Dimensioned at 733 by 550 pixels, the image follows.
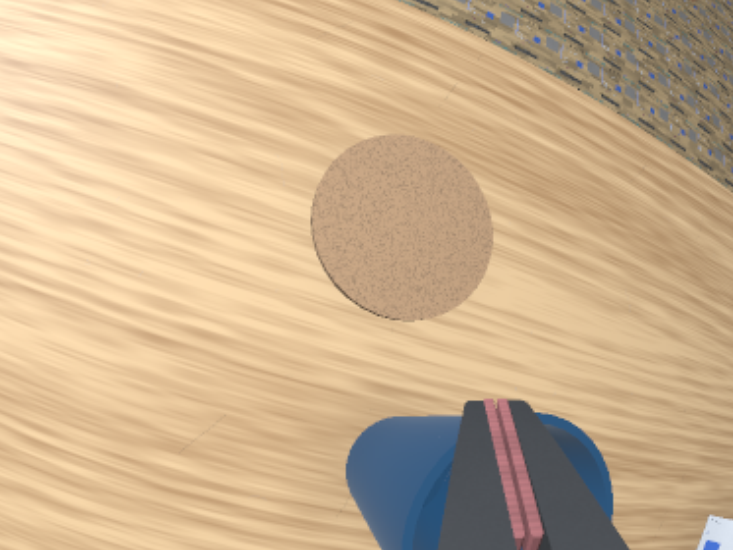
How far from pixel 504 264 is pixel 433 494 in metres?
0.122

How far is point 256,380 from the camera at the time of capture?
212mm

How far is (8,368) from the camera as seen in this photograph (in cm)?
18.1

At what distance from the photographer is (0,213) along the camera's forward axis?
0.189 metres

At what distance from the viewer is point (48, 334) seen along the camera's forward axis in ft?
0.619

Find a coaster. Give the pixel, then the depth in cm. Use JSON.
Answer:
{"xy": [401, 228], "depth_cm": 23.8}

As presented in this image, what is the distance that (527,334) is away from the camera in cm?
25.3

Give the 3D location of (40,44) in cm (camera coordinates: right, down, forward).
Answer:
(-17.1, -12.0, 20.4)

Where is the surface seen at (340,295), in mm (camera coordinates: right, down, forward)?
(-12, 9, 229)

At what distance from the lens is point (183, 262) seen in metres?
0.211

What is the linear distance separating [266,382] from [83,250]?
3.98 inches

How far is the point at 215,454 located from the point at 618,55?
176.3 centimetres

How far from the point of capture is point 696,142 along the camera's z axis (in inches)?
59.48

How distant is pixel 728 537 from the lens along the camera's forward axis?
0.249m
